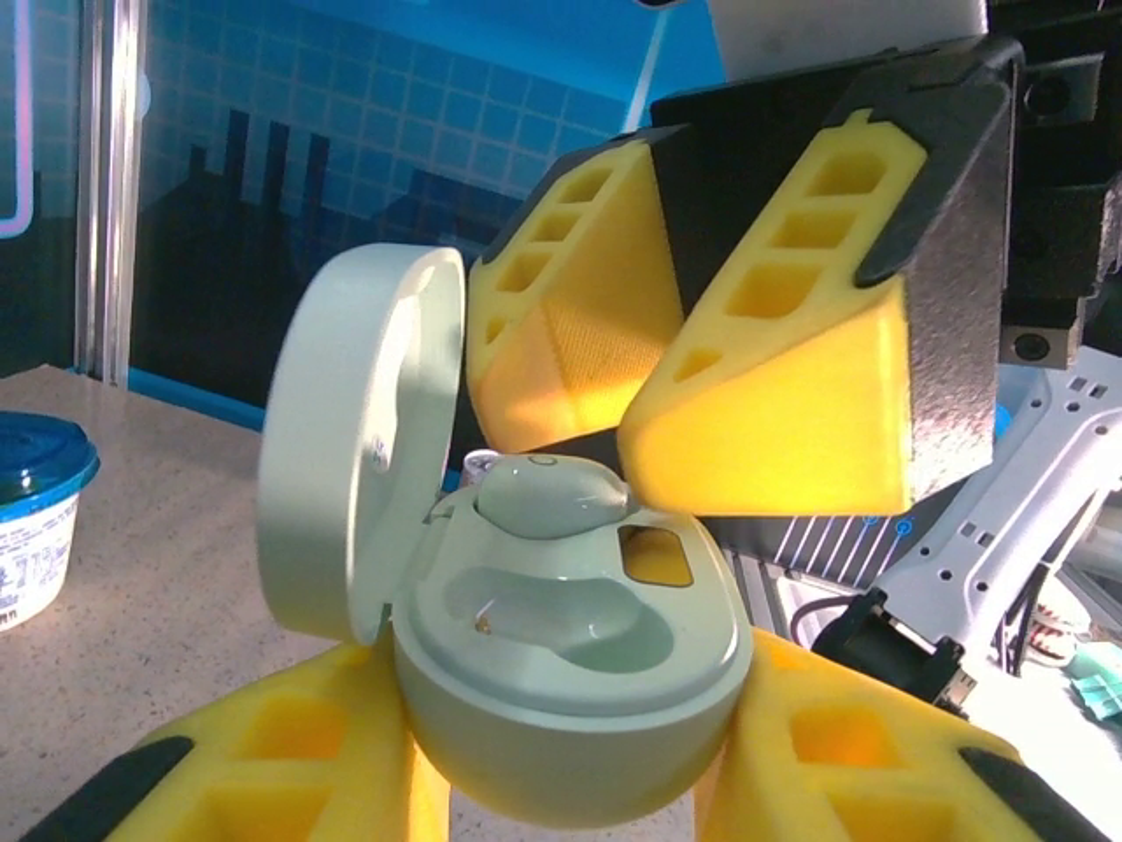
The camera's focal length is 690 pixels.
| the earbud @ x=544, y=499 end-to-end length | 21 mm |
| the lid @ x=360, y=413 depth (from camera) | 64 mm |
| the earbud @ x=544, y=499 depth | 91 mm |
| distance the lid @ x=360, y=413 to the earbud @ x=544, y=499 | 34 mm |
